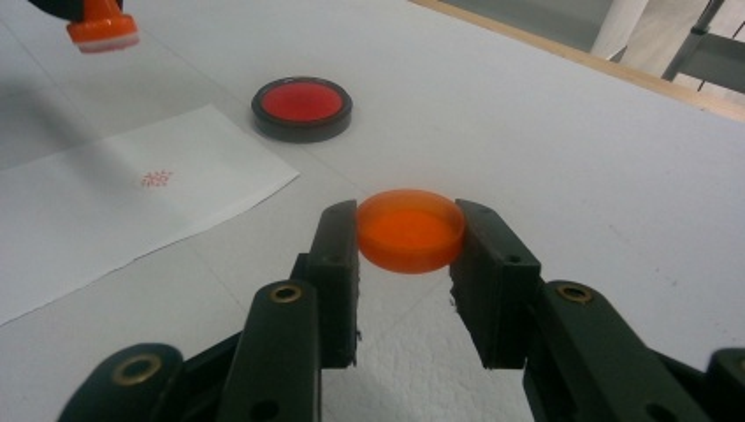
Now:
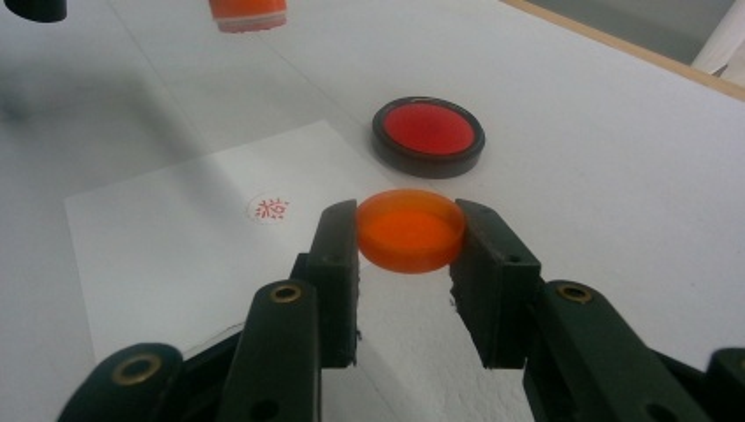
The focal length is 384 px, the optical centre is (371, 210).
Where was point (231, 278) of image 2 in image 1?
[117, 234]
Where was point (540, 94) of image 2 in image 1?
[412, 69]
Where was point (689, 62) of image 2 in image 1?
[589, 48]
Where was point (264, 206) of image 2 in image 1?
[149, 177]
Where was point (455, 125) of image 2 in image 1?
[327, 97]
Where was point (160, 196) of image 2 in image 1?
[52, 177]
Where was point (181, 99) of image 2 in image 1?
[74, 96]
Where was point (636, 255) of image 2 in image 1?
[471, 185]
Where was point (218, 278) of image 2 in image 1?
[105, 236]
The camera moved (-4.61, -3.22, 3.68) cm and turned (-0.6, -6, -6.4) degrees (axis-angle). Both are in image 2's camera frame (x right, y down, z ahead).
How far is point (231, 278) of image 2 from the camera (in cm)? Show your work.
Match in image 1: (117, 234)
Lens distortion: small
Corrected for the turn = (117, 234) rotated by (0.6, 6, 6.4) degrees = (170, 204)
Parallax in y = 204 - 278 = -74 px
Pixels from centre = 204 - 210 = -6 px
Depth = (focal length * move down - pixels from centre * move ahead) / parallax = (384 * (-3.22) - (-6) * 3.68) / (-74) = (-1236.48 - (-22.08)) / (-74) = -1214.4 / (-74) = 16.4 cm
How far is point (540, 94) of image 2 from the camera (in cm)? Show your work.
Match in image 1: (412, 69)
Lens distortion: small
Corrected for the turn = (412, 69) rotated by (0.6, 6, 6.4) degrees = (470, 70)
Parallax in x = 470 - 540 = -70 px
Pixels from centre = 470 - 371 = 99 px
Depth = (focal length * move right - pixels from centre * move ahead) / parallax = (384 * (-4.61) - 99 * 3.68) / (-70) = (-1770.24 - 364.32) / (-70) = -2134.56 / (-70) = 30.5 cm
